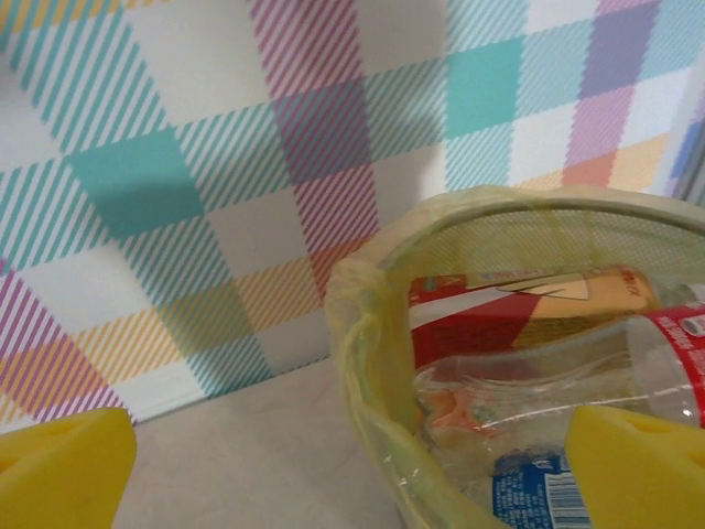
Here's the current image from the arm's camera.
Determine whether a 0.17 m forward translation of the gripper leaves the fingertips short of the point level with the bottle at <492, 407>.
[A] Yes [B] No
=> B
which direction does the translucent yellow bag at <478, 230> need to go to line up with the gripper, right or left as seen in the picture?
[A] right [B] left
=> B
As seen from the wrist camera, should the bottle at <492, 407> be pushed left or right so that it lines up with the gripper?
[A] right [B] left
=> B
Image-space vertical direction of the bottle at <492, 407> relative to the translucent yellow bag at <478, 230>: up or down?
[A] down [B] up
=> A
